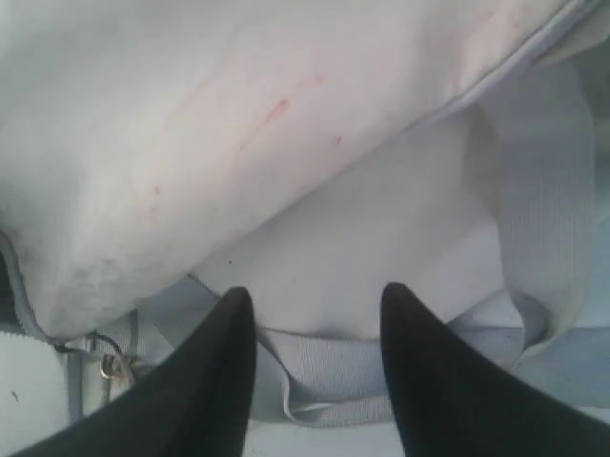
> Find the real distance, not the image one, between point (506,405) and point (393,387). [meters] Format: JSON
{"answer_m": 0.044}
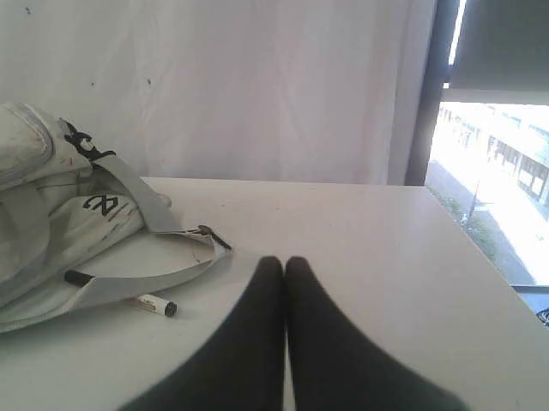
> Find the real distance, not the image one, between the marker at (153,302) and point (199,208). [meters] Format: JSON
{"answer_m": 0.230}
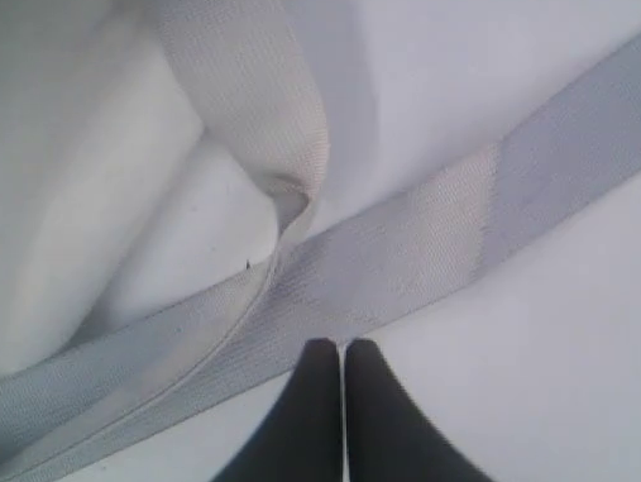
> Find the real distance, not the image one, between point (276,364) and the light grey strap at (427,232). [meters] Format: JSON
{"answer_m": 0.072}
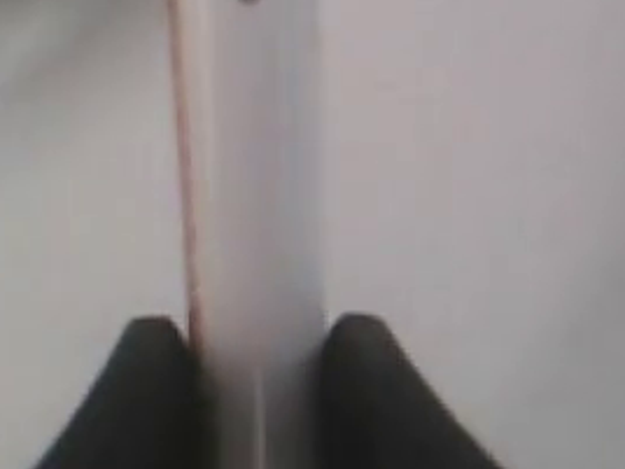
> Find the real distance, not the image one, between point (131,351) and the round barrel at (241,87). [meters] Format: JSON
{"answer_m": 0.028}
